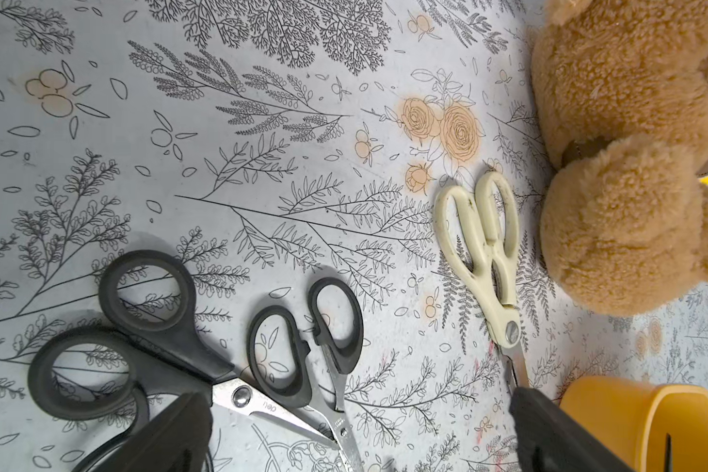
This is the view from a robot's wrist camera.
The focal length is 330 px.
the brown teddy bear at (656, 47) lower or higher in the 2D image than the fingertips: Higher
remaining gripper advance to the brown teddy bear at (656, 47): 0.176 meters
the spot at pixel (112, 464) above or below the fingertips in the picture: Below
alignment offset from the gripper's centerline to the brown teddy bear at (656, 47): 0.198 meters to the right; 0.085 meters up
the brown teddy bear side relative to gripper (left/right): Right
